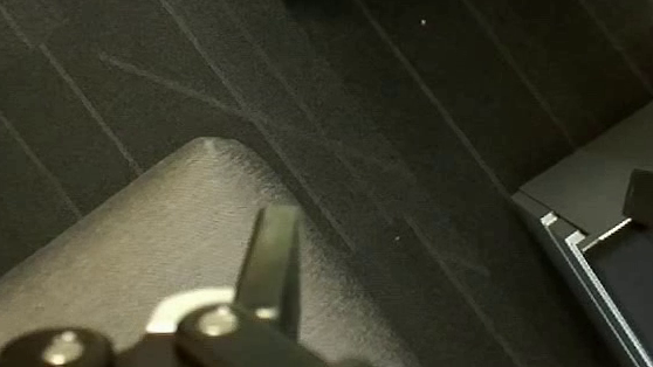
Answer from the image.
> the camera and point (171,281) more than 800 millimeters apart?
Yes
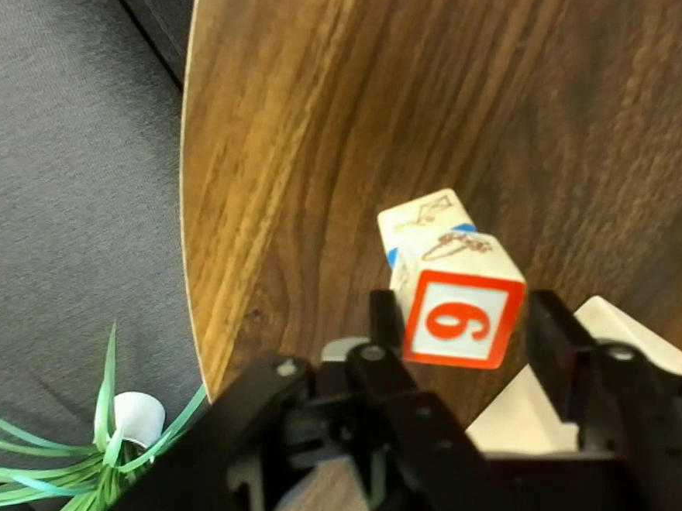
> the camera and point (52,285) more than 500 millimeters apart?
Yes
